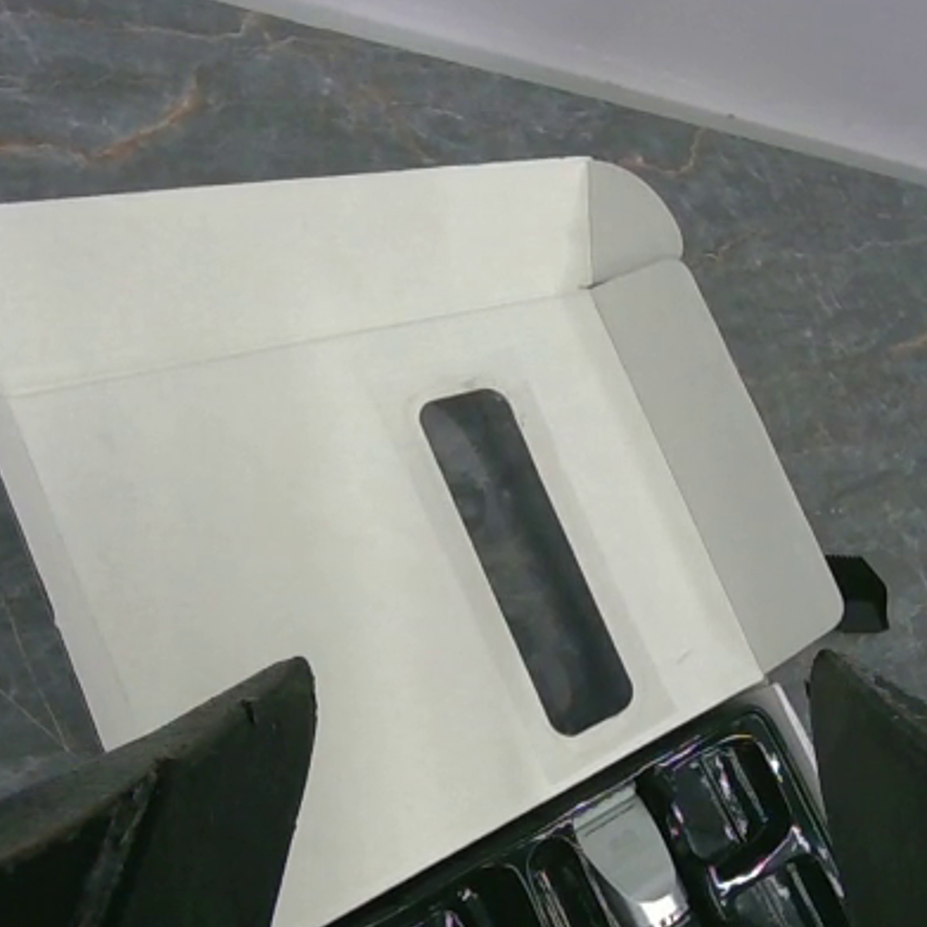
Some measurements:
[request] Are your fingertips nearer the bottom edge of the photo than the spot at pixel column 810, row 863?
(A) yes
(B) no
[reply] (B) no
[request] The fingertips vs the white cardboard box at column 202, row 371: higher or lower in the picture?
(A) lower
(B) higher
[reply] (A) lower
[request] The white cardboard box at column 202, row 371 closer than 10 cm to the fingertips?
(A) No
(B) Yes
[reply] (A) No
